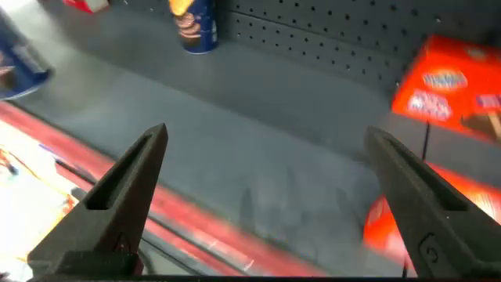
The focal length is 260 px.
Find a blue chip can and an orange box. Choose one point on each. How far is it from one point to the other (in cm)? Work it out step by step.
Blue chip can: pixel (25, 70), depth ≈ 32.1 cm
Orange box: pixel (448, 96), depth ≈ 32.1 cm
Gap in the image plane ≈ 53.6 cm
Depth gap = 32.1 - 32.1 = 0.0 cm
Total distance = √(gap in the image plane² + depth gap²) = √(53.6² + 0.0²) = 53.6 cm
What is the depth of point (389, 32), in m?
0.353
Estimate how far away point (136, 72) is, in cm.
42.7
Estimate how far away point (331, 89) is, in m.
0.396
